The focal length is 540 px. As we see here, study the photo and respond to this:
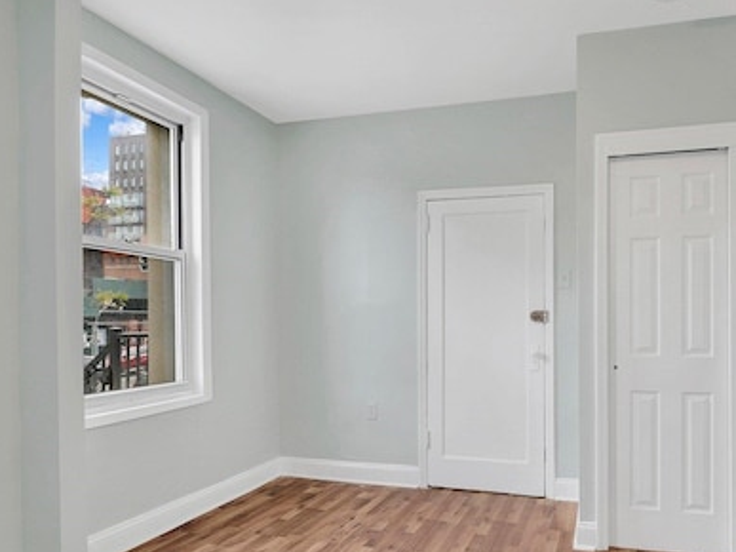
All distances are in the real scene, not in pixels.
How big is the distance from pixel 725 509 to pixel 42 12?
13.0 feet

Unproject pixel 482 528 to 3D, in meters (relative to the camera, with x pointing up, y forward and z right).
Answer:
(-1.50, 3.00, 0.68)

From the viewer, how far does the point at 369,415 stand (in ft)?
13.4

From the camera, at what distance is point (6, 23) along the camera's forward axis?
276cm

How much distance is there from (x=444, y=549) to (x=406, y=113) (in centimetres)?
301

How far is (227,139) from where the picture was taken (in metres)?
4.04

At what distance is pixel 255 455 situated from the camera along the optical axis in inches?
161

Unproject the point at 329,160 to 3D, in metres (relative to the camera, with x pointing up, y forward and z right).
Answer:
(0.87, 4.38, -0.25)

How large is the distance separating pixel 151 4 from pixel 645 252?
2.78 metres

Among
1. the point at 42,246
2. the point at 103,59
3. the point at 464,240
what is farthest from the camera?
the point at 464,240

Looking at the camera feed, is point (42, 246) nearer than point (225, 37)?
Yes

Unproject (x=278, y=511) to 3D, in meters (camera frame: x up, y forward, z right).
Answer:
(-1.53, 3.51, -0.55)

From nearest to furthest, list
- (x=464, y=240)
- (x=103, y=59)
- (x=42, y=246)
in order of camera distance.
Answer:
(x=42, y=246)
(x=103, y=59)
(x=464, y=240)

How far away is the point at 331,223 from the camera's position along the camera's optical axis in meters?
4.34

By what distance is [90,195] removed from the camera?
10.7ft

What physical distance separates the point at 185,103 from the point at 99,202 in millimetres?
831

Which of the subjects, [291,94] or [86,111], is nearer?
[86,111]

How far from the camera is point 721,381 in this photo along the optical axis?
2.46 metres

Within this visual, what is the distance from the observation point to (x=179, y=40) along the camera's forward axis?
11.0ft

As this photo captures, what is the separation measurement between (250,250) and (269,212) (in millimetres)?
396

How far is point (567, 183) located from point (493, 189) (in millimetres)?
517

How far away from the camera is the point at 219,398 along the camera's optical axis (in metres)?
3.78
